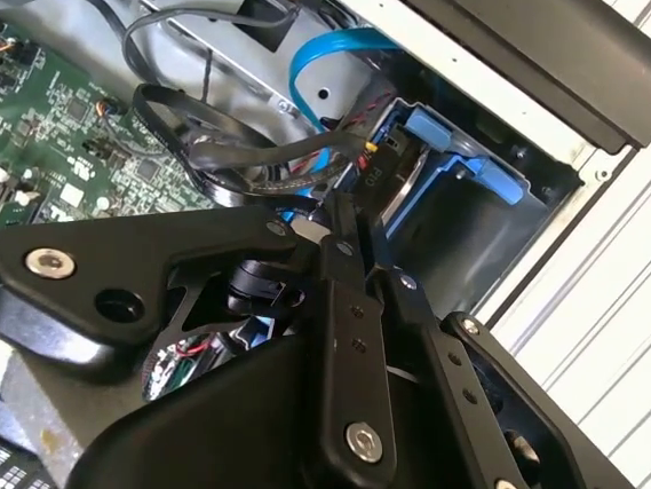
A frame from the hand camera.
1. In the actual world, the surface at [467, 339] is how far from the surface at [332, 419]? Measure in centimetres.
5.7 centimetres.
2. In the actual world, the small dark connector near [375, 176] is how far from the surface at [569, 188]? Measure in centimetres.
6.6 centimetres.
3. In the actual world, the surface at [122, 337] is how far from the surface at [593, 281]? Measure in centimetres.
34.4 centimetres.
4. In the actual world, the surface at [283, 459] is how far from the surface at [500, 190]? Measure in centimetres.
12.4 centimetres.
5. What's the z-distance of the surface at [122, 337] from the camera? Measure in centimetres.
6.6 centimetres.
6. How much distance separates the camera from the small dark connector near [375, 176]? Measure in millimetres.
167 millimetres.
